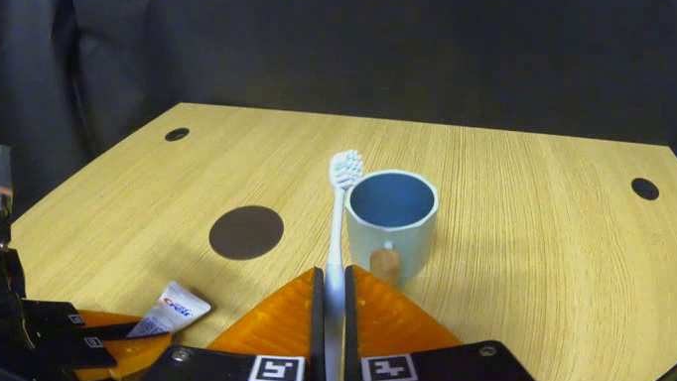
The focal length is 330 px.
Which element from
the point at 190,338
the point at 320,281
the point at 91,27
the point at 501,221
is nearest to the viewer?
the point at 320,281

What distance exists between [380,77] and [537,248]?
365 millimetres

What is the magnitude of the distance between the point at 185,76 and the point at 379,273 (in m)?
0.677

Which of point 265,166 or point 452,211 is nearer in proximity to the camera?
point 452,211

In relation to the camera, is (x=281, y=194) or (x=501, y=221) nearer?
(x=501, y=221)

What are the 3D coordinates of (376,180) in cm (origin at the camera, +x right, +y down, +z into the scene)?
(3.4, -1.0, 28.4)

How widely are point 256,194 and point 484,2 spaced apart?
42.1 cm

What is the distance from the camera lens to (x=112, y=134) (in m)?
0.629

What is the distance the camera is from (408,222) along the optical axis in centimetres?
31.8

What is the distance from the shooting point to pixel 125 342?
0.192 meters

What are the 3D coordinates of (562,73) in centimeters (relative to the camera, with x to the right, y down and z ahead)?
(32.5, -16.9, 34.1)

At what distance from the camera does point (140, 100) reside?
624 millimetres

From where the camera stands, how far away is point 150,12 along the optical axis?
1.662 feet

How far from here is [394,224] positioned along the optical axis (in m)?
0.331

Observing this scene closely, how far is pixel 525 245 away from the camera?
297 mm

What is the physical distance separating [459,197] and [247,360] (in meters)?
0.344

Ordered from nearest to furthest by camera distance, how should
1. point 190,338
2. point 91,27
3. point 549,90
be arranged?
1. point 190,338
2. point 549,90
3. point 91,27

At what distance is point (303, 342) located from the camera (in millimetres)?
93

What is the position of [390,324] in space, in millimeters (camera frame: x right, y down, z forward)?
(18, 55, 103)

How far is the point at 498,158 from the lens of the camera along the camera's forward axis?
41.8 centimetres

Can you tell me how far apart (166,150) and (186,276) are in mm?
336

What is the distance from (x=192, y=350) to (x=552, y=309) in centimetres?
29.9

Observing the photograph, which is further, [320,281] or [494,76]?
[494,76]
